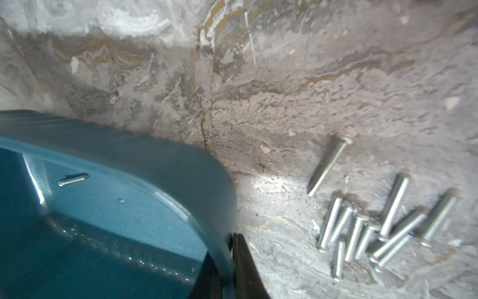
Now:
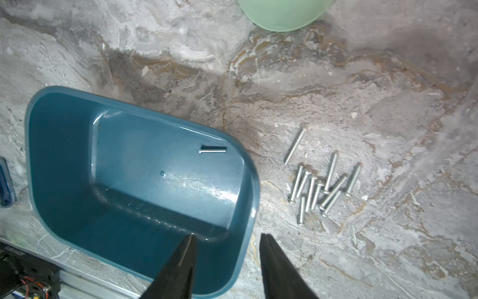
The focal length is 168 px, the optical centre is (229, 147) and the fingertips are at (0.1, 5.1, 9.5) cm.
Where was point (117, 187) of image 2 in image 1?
[76, 216]
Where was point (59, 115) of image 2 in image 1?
out of view
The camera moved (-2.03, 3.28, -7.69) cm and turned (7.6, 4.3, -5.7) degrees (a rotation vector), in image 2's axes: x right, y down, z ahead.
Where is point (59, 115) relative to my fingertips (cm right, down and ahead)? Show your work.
Match in image 1: out of view, so can't triangulate
Estimated depth ≈ 18.1 cm
Right of the camera ≈ -18.5 cm
Down from the camera ≈ -3.3 cm
Offset = (right, down, depth) - fingertips = (-18.5, -3.3, 18.1) - (0.1, 5.1, 9.5) = (-18.6, -8.4, 8.6) cm
Would the fingertips close on that exact spot? no
